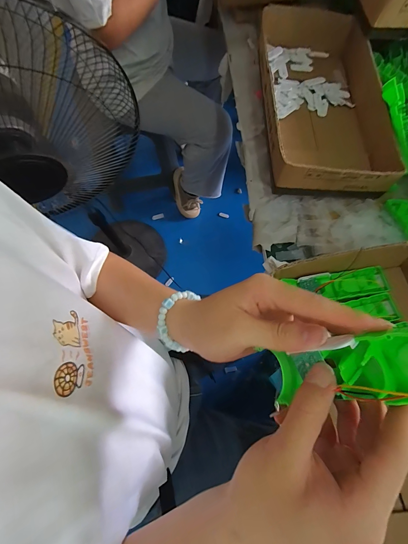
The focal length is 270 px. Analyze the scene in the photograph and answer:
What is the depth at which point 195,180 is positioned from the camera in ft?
3.62

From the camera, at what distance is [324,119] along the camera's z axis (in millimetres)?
565

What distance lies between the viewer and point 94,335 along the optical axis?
252mm

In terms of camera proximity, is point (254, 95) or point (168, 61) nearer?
point (254, 95)

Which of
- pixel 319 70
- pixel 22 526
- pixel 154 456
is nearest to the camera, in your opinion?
pixel 22 526

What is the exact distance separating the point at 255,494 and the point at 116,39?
906 millimetres

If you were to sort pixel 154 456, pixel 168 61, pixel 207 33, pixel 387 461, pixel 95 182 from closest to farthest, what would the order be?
pixel 387 461 < pixel 154 456 < pixel 95 182 < pixel 168 61 < pixel 207 33

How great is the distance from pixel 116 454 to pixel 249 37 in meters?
0.92

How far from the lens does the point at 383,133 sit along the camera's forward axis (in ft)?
1.61

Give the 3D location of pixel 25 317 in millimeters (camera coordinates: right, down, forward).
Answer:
(-125, 32, 191)

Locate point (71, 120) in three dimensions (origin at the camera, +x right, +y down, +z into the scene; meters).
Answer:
(-0.179, -0.205, 0.370)

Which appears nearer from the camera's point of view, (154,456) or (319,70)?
(154,456)

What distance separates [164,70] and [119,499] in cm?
101.2

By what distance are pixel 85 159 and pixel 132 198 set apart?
2.825ft

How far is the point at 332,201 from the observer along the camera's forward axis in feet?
1.62

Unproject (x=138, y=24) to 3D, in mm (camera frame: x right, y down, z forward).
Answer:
(-158, -607, 671)

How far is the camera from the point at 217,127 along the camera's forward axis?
0.86 meters

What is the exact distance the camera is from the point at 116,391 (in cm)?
25.9

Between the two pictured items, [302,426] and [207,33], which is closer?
[302,426]

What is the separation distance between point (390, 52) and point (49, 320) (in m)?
0.93

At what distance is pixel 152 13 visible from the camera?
26.25 inches

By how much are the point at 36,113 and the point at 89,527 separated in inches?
17.31

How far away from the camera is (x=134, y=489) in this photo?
0.30m
